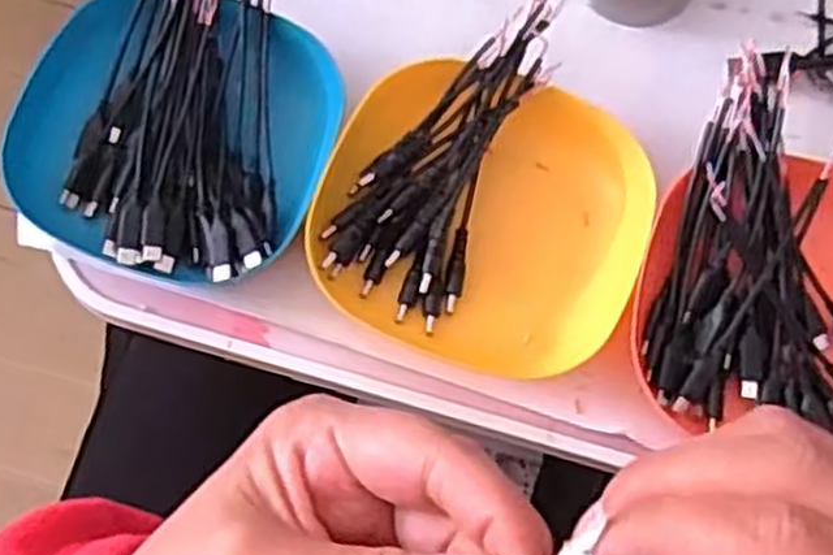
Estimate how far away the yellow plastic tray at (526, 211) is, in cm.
44.9
